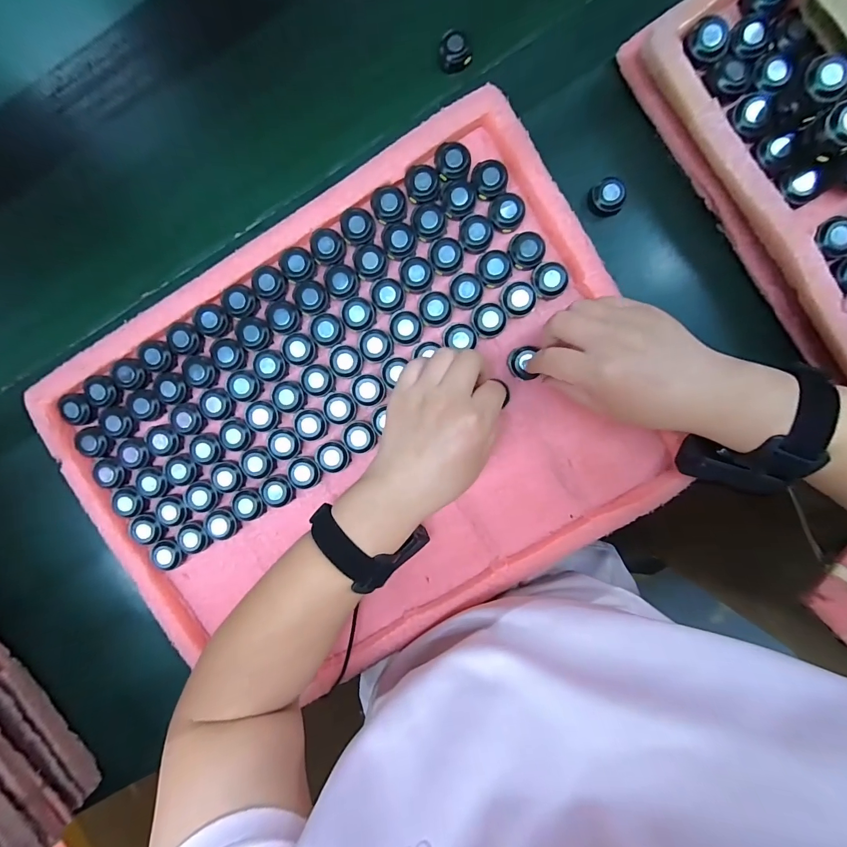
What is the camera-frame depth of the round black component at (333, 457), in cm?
34.7
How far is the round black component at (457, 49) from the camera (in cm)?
33.9
